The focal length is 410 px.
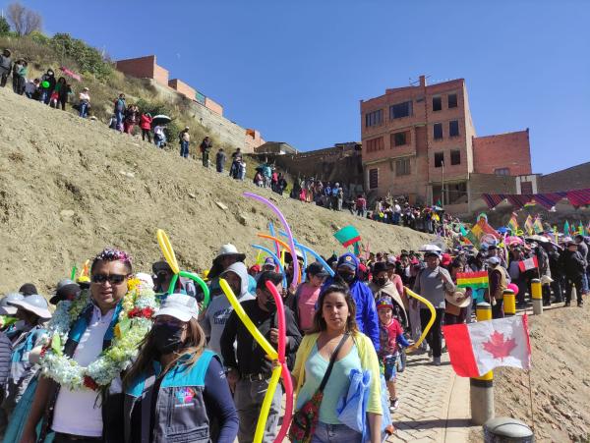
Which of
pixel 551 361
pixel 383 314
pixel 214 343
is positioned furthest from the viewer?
pixel 551 361

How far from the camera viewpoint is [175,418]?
206cm

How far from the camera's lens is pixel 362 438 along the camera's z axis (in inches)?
103

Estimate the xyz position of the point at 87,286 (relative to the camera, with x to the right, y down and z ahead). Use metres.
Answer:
(-1.52, 0.47, 3.02)

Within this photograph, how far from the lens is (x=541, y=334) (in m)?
10.5

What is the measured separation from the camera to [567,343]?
11164 mm

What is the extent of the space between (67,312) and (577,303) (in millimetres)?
15036

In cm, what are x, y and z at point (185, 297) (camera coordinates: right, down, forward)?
(-63, 44, 238)

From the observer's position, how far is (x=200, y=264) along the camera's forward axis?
14367mm

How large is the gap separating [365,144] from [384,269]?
43940mm

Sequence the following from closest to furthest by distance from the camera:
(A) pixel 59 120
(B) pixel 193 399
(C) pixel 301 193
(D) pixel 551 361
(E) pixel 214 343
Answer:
(B) pixel 193 399 → (E) pixel 214 343 → (D) pixel 551 361 → (A) pixel 59 120 → (C) pixel 301 193

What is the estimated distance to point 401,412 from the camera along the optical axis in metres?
5.29

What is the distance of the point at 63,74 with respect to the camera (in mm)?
32750

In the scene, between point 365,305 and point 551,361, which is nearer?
point 365,305

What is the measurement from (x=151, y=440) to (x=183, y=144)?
19.6 m

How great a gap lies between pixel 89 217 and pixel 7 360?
36.8 feet

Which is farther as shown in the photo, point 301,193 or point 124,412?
point 301,193

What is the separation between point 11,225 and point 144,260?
3.68 m

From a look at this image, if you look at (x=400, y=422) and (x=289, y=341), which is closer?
(x=289, y=341)

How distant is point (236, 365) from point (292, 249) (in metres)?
2.57

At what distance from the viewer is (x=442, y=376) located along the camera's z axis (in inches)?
263

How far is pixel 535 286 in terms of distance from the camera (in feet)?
37.1

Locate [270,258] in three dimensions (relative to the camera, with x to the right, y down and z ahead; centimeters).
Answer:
(-50, 77, 852)
